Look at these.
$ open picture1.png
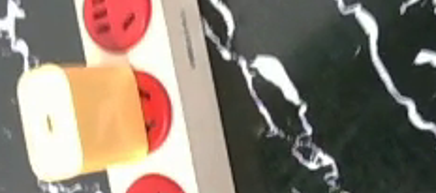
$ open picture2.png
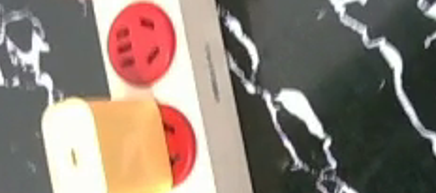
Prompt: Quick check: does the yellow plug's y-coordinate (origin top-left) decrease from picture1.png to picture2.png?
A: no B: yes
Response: A

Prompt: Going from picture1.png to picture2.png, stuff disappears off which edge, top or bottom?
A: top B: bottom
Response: B

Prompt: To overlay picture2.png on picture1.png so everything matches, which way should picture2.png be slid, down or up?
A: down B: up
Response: B

